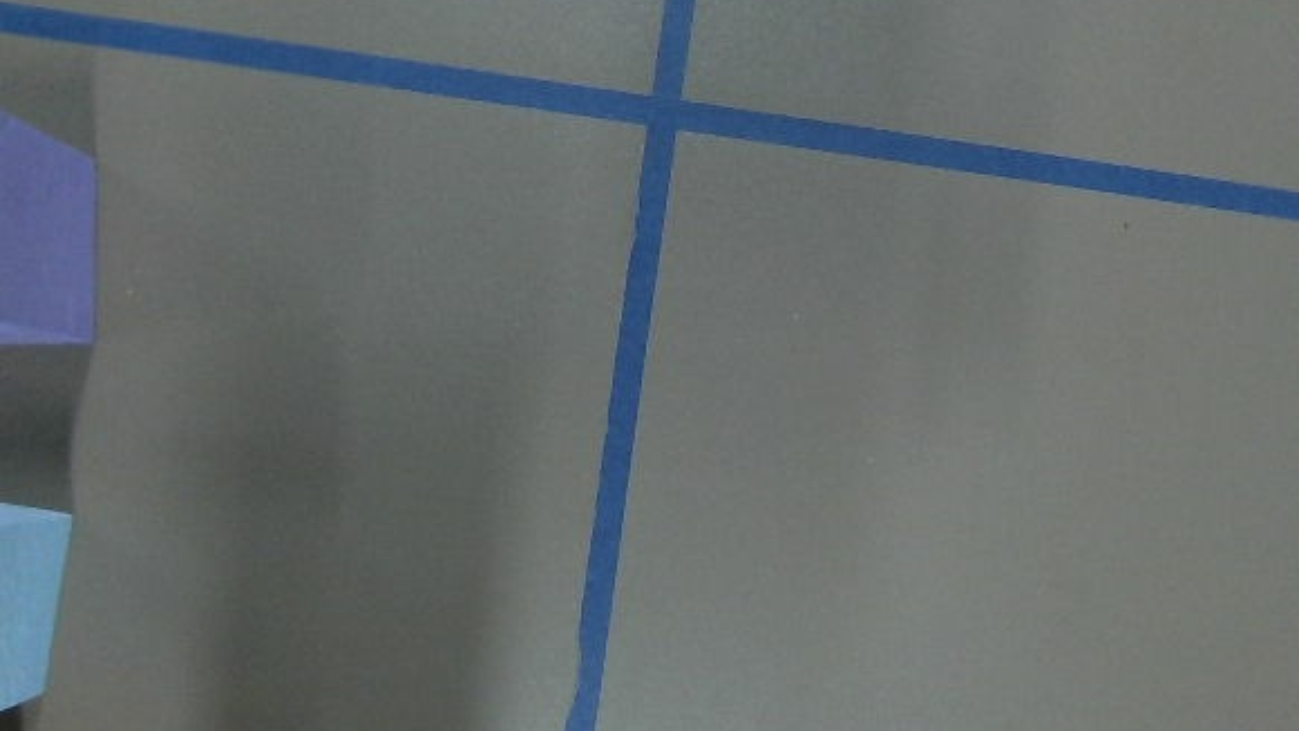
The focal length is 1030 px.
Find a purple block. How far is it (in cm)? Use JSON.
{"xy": [48, 177], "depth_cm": 31.0}
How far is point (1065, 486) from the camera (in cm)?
35.7
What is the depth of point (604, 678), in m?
0.346
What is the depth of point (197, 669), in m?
0.337
